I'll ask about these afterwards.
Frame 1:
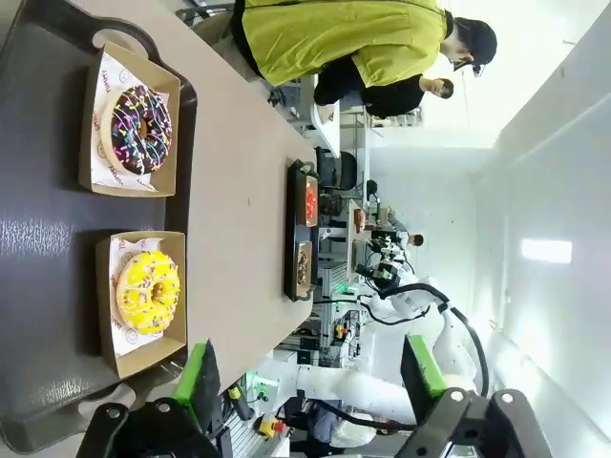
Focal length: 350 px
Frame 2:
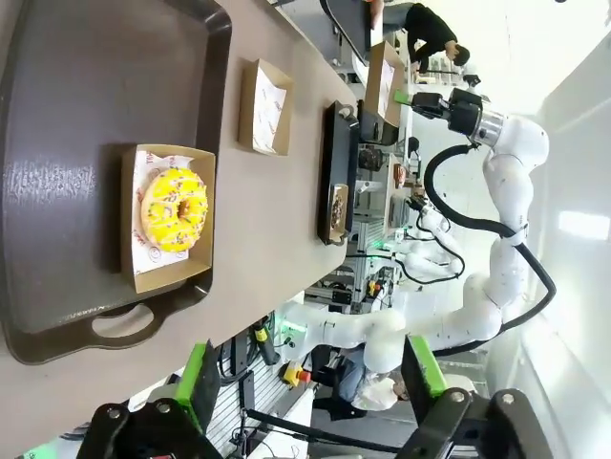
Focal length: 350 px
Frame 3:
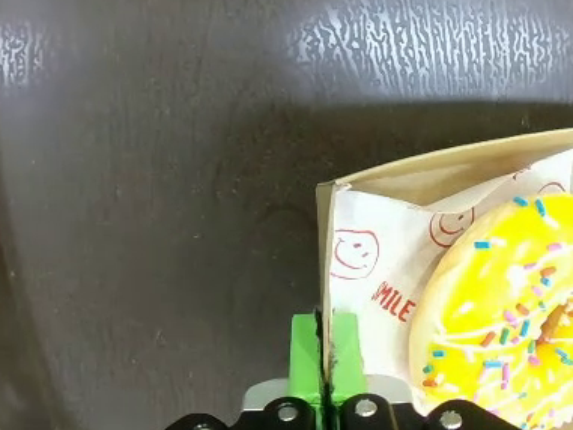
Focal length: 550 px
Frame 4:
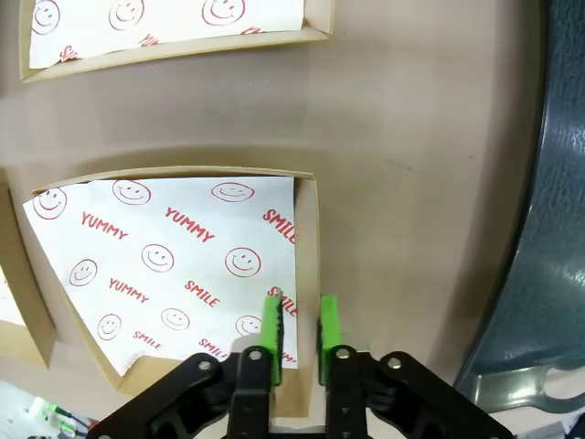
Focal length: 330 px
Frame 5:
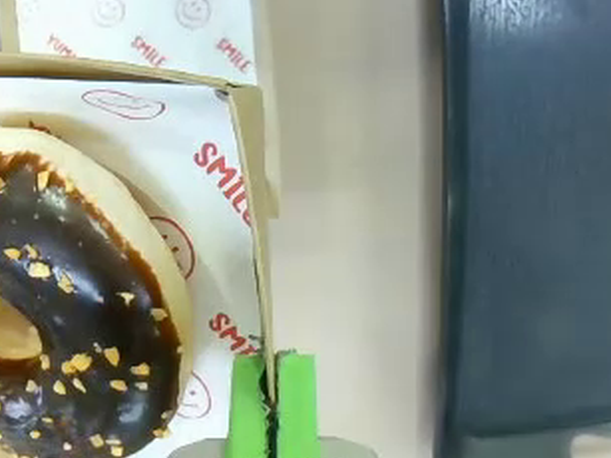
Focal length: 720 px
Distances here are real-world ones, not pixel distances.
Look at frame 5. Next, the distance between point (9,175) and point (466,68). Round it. approx. 0.3 meters
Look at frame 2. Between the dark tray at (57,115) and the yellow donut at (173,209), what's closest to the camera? the dark tray
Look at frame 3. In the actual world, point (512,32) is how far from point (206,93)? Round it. approx. 0.1 meters
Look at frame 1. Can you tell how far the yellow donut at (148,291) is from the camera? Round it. approx. 0.3 meters
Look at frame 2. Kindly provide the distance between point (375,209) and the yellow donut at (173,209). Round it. approx. 2.5 meters
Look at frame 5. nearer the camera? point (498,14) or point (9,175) point (9,175)
